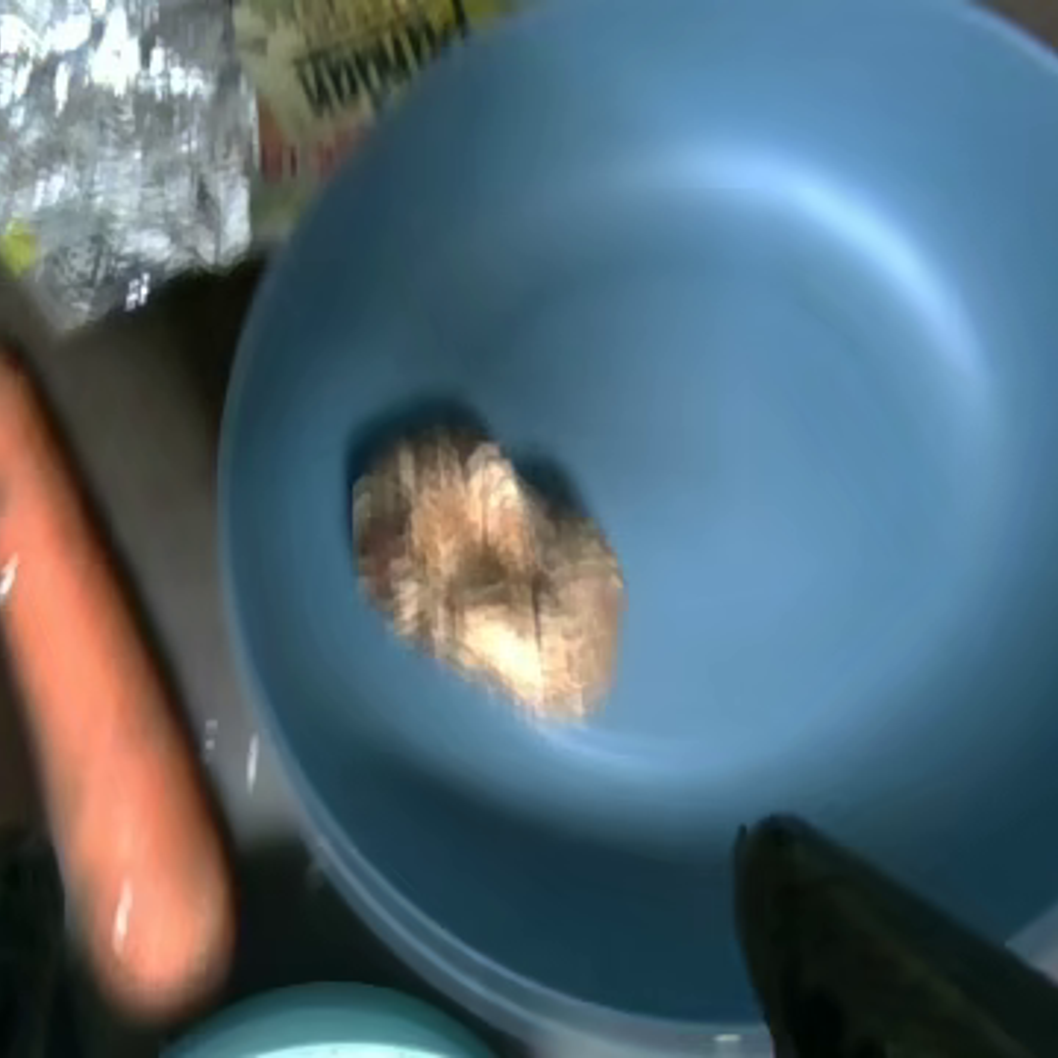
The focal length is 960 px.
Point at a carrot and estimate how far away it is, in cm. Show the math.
Location: (130, 818)
Opposite edges: (25, 694), (149, 657)
Size in the image = √((149 - 25)² + (694 - 657)²) = 129 px
Physical size ≈ 2.4 cm
Depth = focal length × physical size / size in the image = 960 × 2.4 / 129 = 17.9 cm
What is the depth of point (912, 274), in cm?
21.4
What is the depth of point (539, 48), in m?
0.168
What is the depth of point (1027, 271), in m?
0.201
